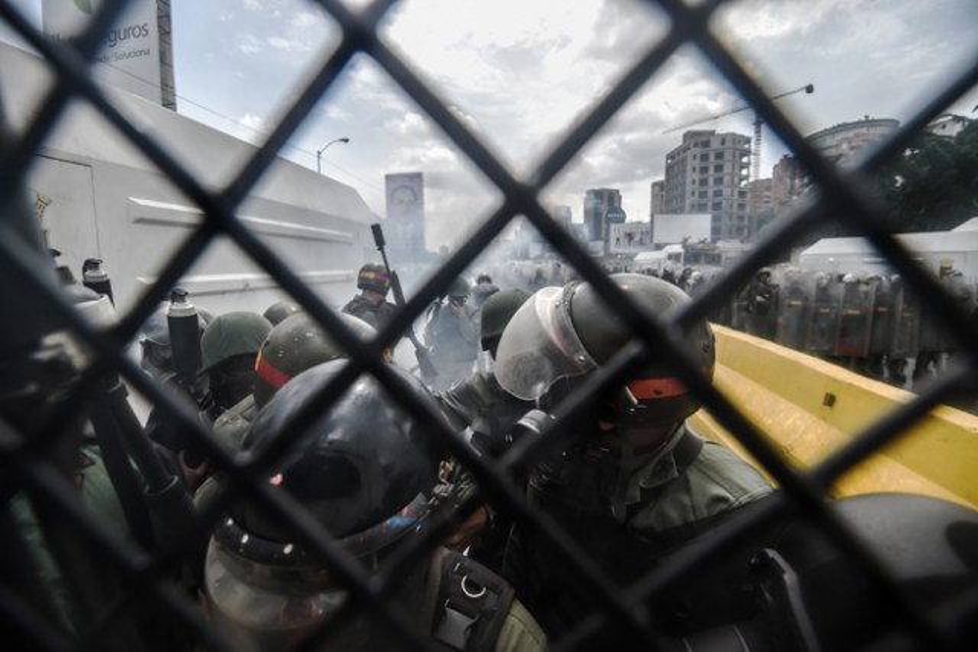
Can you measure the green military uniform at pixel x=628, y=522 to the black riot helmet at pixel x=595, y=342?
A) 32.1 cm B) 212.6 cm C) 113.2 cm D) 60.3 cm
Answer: A
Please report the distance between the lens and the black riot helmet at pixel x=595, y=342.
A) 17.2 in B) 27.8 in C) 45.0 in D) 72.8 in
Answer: C
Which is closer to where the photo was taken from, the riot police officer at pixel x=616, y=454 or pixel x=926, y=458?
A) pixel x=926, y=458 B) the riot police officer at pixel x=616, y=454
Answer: B
